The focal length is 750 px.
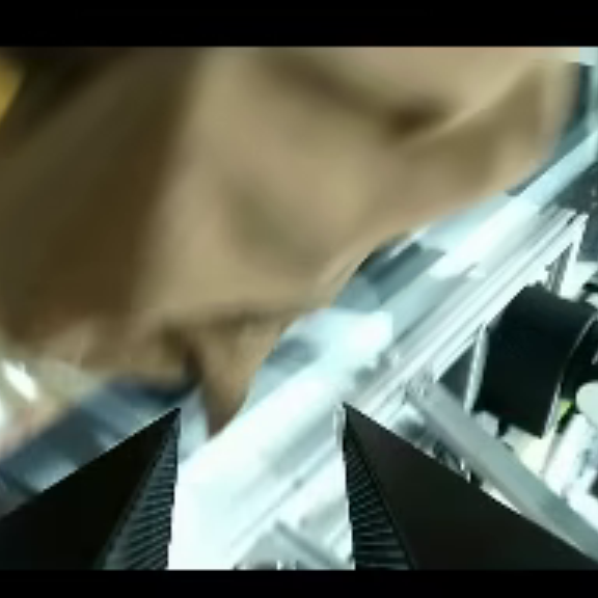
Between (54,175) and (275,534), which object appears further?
(275,534)

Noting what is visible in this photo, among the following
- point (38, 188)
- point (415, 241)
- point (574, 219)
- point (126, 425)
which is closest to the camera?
point (38, 188)

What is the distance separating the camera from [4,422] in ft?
0.944

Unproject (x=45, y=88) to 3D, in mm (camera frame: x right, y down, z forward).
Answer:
(-84, -70, 245)

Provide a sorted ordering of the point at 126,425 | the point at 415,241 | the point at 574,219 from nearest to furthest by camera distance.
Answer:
the point at 126,425 → the point at 415,241 → the point at 574,219

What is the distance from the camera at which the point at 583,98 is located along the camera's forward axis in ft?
2.361

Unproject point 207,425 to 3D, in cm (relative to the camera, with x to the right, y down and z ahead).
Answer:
(-5.1, 7.0, 41.0)

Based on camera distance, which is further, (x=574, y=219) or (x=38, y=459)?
(x=574, y=219)

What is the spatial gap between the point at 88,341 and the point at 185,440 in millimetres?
111

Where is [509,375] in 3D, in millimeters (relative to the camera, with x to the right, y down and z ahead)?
(195, 71, 704)

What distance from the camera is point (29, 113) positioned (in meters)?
0.243

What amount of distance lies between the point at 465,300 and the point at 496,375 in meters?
0.094

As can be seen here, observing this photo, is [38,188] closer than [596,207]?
Yes

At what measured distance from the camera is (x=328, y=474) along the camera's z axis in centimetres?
54.4

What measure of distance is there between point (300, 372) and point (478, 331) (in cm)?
25.1

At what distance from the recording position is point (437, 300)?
0.618 m

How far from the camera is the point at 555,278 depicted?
0.869 meters

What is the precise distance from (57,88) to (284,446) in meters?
0.312

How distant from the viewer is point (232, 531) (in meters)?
0.473

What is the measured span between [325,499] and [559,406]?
28.4 cm

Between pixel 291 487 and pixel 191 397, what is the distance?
0.524 ft

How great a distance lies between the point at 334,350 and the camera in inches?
19.74

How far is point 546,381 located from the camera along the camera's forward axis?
67.8 centimetres
